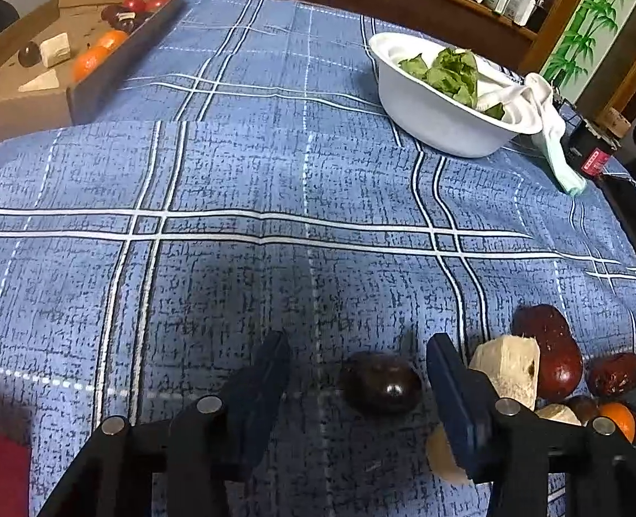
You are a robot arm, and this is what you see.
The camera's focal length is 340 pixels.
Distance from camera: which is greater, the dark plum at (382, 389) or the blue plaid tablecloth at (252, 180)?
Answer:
The blue plaid tablecloth.
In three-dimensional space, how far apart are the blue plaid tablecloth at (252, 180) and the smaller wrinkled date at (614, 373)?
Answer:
Around 22.5 centimetres.
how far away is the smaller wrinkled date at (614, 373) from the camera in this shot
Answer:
Around 12.3 centimetres.
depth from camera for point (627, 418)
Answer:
Around 9.8 centimetres.
